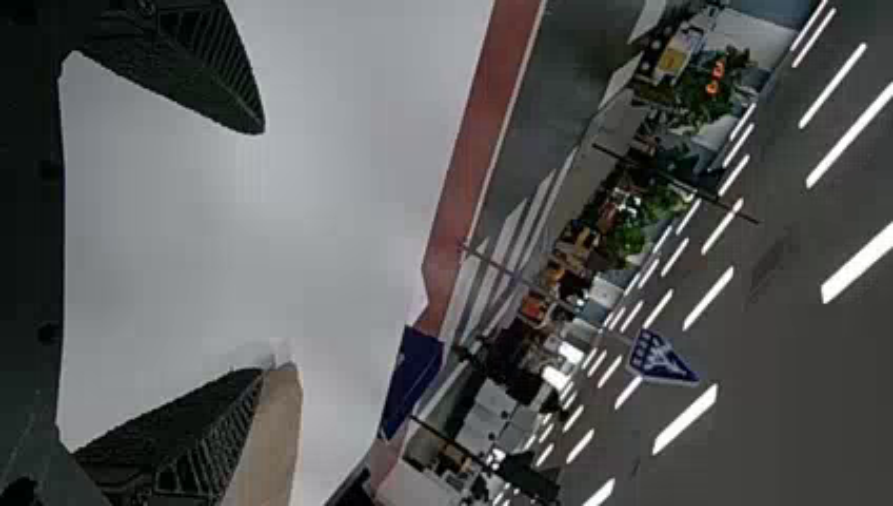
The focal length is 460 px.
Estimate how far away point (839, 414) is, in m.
2.82
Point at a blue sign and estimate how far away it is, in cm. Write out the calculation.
Pixel: (656, 363)
Edges: (632, 347), (698, 380)
Size in the image = sqrt((698 - 632)^2 + (380 - 347)^2) = 74 px
Real size: about 49.6 cm
Depth = focal length * real size / size in the image = 460 * 49.6 / 74 = 308.3 cm
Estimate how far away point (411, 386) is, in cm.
232.4
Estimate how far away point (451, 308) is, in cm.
475.1
